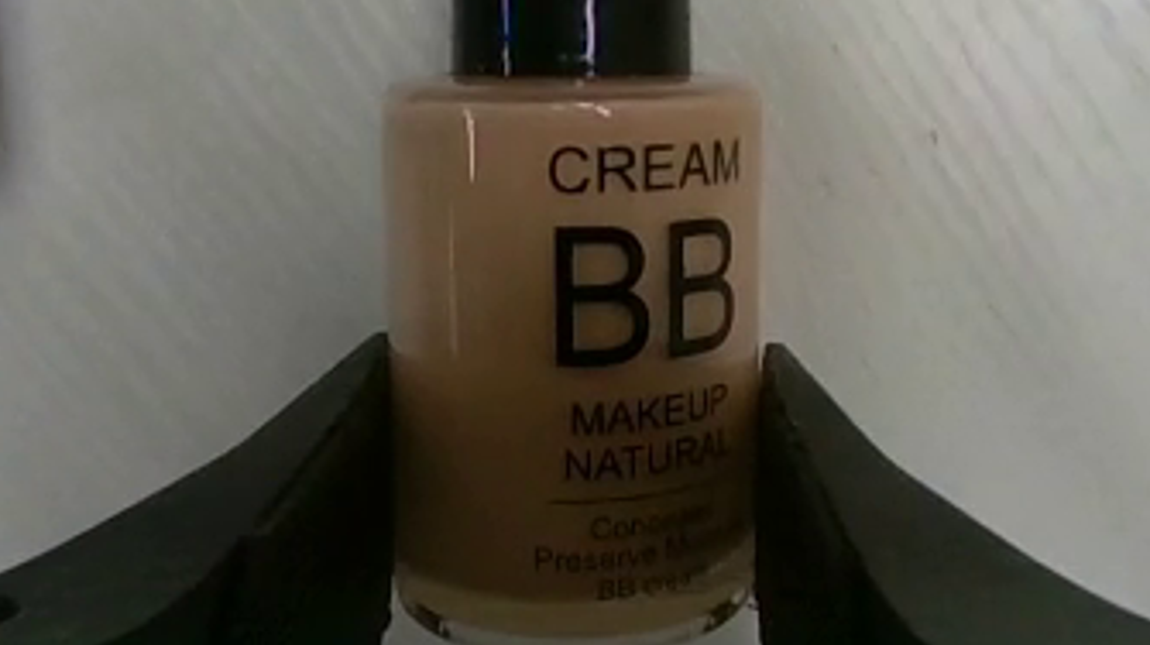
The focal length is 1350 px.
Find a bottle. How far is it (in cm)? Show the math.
Location: (571, 180)
Opposite edges: (386, 123), (756, 123)
Apparent size = 756 - 386 = 370 px
Real size ≈ 3.4 cm
Distance = focal length * real size / apparent size = 1350 * 3.4 / 370 = 12.4 cm
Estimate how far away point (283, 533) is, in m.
0.092
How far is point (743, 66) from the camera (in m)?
0.150
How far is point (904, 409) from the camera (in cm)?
15.5
